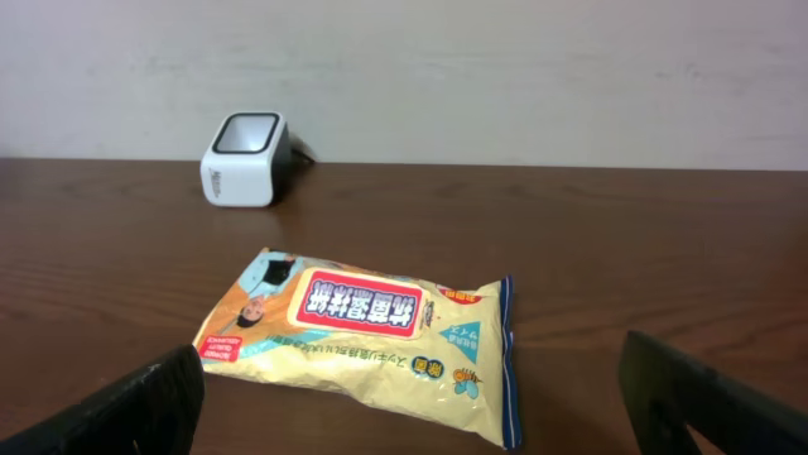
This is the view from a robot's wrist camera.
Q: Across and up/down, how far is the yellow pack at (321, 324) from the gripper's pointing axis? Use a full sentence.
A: To line the gripper up with the yellow pack at (321, 324) in its own frame, it should move 5.3 cm left and 10.1 cm down.
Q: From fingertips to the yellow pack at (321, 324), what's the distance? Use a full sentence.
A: The straight-line distance between the gripper tips and the yellow pack is 18.7 cm.
